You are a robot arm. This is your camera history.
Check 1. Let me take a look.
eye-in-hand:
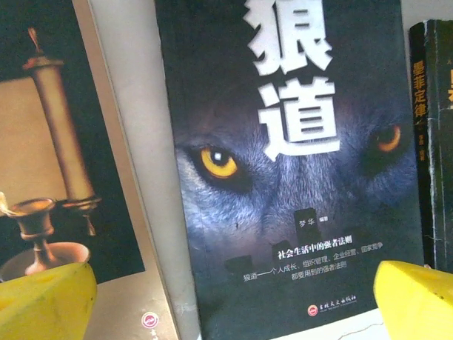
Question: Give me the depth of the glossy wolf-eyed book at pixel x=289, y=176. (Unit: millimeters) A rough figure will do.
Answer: From the lens, the glossy wolf-eyed book at pixel x=289, y=176 is about 164 millimeters away.

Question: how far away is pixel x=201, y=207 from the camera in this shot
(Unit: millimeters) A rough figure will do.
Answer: The camera's distance to pixel x=201, y=207 comes out to 154 millimeters.

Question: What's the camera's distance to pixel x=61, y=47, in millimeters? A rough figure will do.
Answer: In this image, the depth of pixel x=61, y=47 is roughly 135 millimeters.

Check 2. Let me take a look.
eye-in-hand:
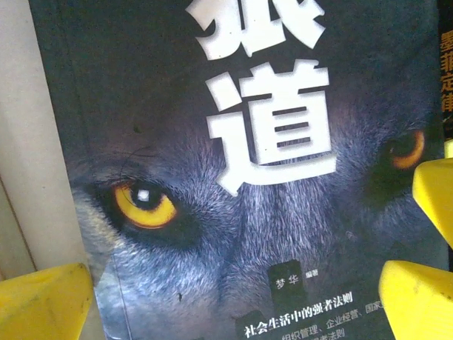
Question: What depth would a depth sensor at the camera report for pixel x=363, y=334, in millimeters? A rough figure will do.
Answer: Measured from the camera, pixel x=363, y=334 is 123 millimeters away.

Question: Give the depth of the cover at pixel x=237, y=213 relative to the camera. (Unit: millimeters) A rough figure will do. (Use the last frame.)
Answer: The z-distance from the camera to the cover at pixel x=237, y=213 is 106 millimeters.

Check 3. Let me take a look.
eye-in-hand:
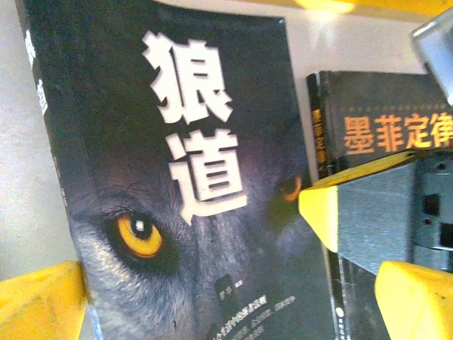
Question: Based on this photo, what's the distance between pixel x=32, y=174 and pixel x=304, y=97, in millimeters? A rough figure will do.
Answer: Going straight from pixel x=32, y=174 to pixel x=304, y=97 covers 169 millimeters.

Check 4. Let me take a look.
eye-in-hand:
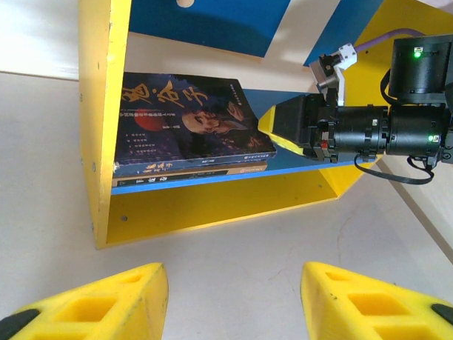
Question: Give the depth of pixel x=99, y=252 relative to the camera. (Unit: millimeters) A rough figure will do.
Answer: Looking through the camera, pixel x=99, y=252 is about 410 millimeters away.

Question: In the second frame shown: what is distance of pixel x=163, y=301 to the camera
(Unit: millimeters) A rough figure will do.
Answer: Along the camera's viewing axis, pixel x=163, y=301 is 102 millimeters out.

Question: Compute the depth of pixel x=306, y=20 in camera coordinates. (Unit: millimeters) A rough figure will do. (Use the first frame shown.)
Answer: The camera depth at pixel x=306, y=20 is 165 millimeters.

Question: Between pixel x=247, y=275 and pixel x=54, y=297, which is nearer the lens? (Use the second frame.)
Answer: Between pixel x=54, y=297 and pixel x=247, y=275, the lens is nearest to pixel x=54, y=297.

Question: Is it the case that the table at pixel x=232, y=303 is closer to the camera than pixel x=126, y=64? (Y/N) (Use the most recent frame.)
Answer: Y

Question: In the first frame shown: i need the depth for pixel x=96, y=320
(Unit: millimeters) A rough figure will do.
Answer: Pixel x=96, y=320 is at a depth of 138 millimeters.

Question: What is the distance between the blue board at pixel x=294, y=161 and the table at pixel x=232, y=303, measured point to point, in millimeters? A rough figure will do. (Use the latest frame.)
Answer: Straight-line distance, the blue board at pixel x=294, y=161 to the table at pixel x=232, y=303: 234 millimeters.

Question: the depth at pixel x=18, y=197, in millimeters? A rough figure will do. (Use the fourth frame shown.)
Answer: Pixel x=18, y=197 is at a depth of 421 millimeters.

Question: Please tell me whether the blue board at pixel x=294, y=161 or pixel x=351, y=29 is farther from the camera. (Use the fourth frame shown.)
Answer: When the blue board at pixel x=294, y=161 and pixel x=351, y=29 are compared by camera distance, the farther is pixel x=351, y=29.

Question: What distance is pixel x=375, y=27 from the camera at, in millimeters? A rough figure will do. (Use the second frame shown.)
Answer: From where the picture was taken, pixel x=375, y=27 is about 111 millimeters away.

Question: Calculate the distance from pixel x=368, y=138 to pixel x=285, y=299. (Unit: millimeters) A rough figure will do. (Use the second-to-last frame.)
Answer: The distance of pixel x=368, y=138 from pixel x=285, y=299 is about 128 millimeters.

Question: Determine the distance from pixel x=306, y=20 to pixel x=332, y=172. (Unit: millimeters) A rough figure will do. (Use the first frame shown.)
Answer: The distance from pixel x=306, y=20 to pixel x=332, y=172 is 88 millimeters.

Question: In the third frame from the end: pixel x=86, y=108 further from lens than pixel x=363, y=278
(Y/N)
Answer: N

